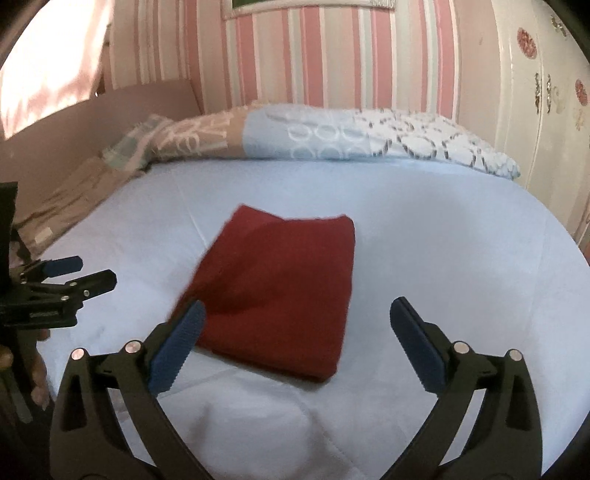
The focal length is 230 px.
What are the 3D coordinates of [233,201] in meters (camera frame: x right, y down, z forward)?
(-0.162, -0.091, 0.587)

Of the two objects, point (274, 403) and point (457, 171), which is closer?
point (274, 403)

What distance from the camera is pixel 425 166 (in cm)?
73.1

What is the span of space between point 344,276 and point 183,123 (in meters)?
1.158

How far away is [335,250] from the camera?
0.986 ft

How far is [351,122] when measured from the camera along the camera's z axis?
849 millimetres

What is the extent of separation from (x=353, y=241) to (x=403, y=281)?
108 mm

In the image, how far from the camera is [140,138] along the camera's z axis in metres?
1.020

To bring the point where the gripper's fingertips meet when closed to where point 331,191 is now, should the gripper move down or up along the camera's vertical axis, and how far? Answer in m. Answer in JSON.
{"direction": "up", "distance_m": 0.159}

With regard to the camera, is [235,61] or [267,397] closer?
[267,397]

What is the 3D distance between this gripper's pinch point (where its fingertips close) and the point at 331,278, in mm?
142

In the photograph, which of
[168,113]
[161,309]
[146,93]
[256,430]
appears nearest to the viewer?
[256,430]

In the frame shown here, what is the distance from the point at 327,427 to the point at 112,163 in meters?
1.405

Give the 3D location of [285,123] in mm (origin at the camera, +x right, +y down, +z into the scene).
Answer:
(-36, -454, 838)

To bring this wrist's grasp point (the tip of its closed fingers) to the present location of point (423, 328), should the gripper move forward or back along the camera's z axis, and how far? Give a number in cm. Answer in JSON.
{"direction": "back", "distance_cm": 5.1}

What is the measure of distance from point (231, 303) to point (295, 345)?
94mm

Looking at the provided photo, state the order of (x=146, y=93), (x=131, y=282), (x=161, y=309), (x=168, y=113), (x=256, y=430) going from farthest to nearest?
(x=168, y=113) → (x=146, y=93) → (x=131, y=282) → (x=161, y=309) → (x=256, y=430)

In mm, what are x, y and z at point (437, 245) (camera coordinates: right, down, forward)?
(286, 19, 395)

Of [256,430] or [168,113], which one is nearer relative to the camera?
[256,430]

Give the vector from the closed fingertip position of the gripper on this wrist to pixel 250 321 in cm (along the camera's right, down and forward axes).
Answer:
(-5.2, 6.0, 11.3)

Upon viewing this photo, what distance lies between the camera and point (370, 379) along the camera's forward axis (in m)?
0.213

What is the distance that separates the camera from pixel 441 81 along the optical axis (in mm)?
1184

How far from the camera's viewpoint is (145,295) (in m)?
0.323

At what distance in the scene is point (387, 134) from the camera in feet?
2.535

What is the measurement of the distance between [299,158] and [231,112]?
52.8 cm

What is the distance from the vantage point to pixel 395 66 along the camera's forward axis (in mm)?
1233

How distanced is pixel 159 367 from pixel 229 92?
6.757ft
